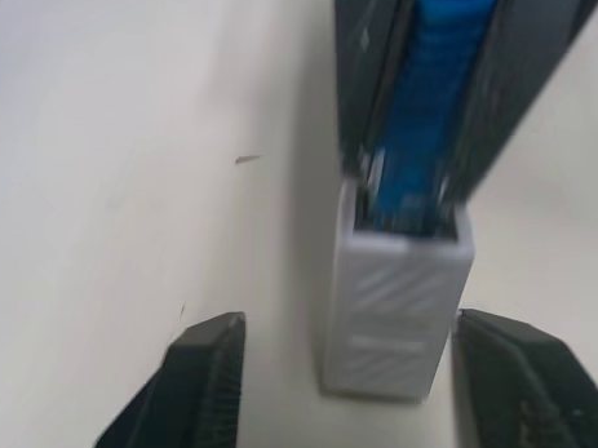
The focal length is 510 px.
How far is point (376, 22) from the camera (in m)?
0.061
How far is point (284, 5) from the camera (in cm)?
18.4
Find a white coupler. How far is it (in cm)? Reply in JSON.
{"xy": [395, 309], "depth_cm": 8.2}
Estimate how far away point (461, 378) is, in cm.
10.0
